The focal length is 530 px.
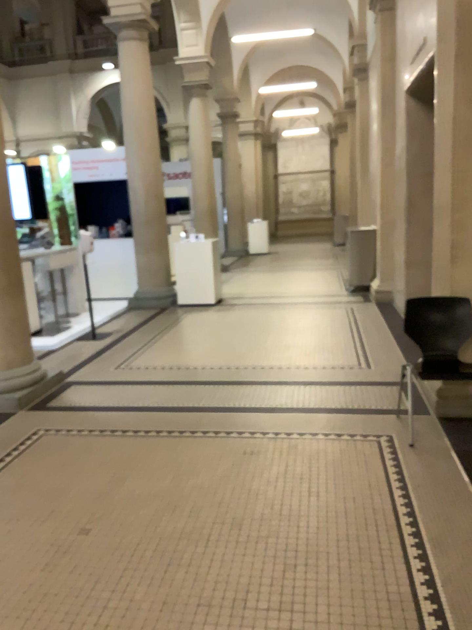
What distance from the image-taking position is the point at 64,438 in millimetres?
3545

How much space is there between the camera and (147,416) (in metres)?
3.87

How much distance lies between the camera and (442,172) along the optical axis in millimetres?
3752

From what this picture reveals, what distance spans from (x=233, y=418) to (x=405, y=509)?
149 centimetres

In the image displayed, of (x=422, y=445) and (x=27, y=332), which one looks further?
(x=27, y=332)

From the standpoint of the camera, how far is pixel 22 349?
4480mm

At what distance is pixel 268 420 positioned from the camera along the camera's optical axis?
12.0 feet

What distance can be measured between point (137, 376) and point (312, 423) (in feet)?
5.91

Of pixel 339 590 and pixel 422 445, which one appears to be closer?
pixel 339 590

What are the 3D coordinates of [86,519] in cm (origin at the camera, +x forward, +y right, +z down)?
(259, -73, 103)

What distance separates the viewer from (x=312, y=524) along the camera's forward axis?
96.7 inches

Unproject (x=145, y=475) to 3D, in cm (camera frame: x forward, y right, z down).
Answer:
(300, -51, 94)

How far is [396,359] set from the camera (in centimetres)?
482

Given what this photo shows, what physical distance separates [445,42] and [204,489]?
3156mm

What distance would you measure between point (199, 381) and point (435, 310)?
2050mm

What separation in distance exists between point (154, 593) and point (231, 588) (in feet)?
0.98

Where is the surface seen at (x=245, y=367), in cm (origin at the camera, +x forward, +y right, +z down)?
(482, 10, 53)

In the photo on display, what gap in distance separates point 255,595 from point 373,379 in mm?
2584

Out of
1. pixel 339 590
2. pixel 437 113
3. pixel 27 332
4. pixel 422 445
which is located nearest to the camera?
pixel 339 590

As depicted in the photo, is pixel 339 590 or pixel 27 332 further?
pixel 27 332

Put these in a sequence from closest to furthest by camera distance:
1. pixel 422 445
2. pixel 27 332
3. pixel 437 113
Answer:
pixel 422 445 < pixel 437 113 < pixel 27 332

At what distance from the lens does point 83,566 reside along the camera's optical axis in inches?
88.6

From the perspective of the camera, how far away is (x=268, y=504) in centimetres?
264
